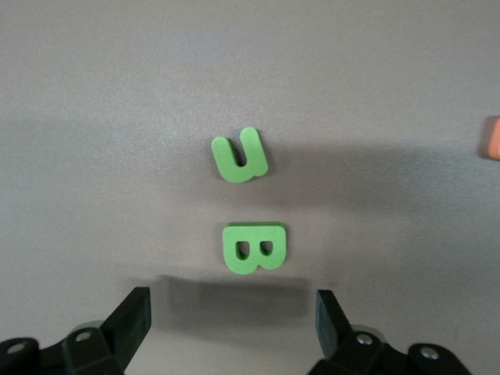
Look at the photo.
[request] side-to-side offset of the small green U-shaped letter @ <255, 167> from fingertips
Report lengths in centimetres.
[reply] 1.2 to the right
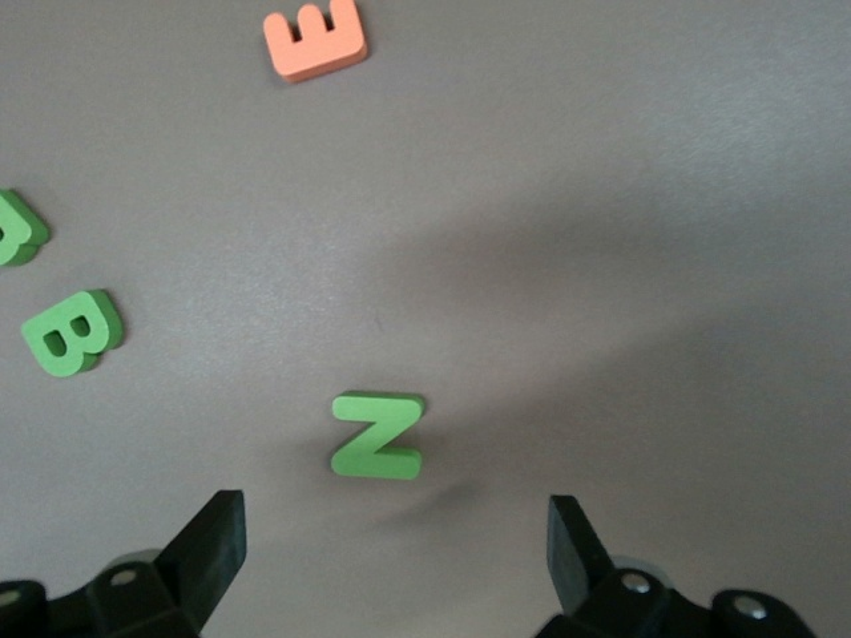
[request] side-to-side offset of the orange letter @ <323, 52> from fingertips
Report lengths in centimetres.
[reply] 2.5 to the left
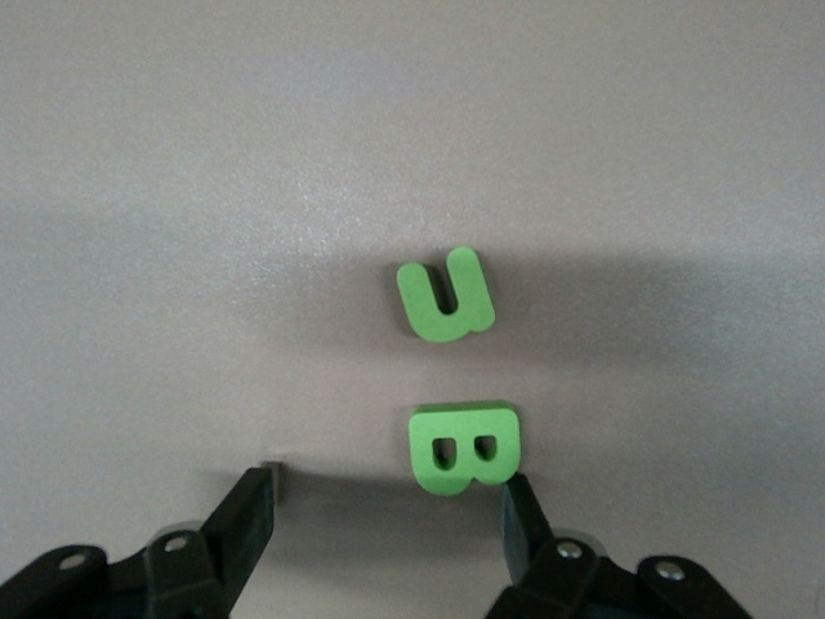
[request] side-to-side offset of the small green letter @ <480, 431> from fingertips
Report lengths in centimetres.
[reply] 2.8 to the right
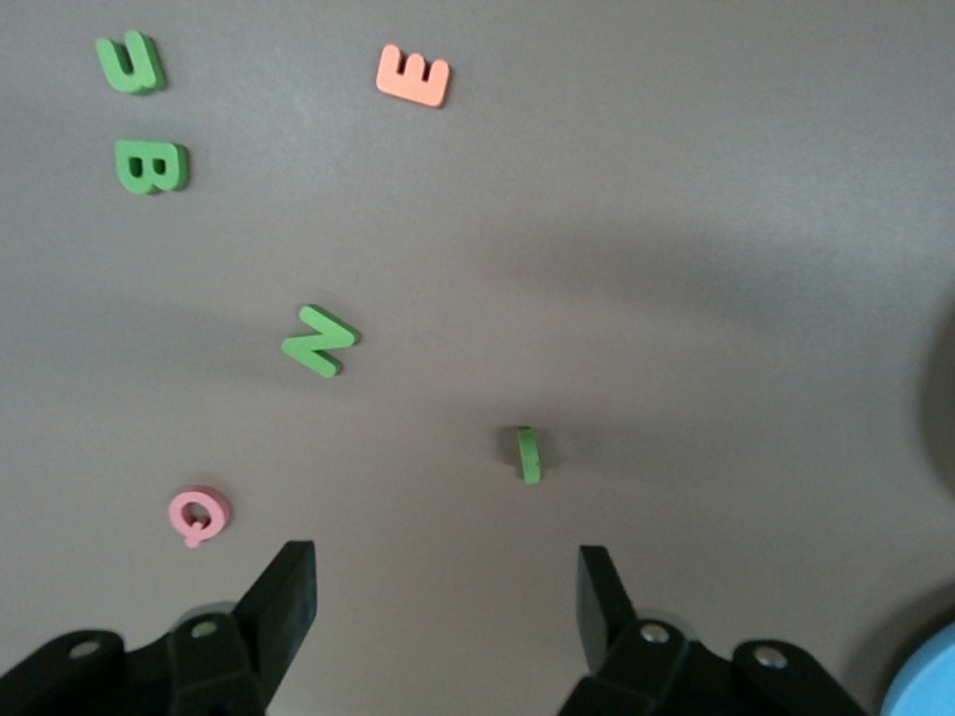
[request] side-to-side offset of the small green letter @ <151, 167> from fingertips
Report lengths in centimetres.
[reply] 15.2 to the left
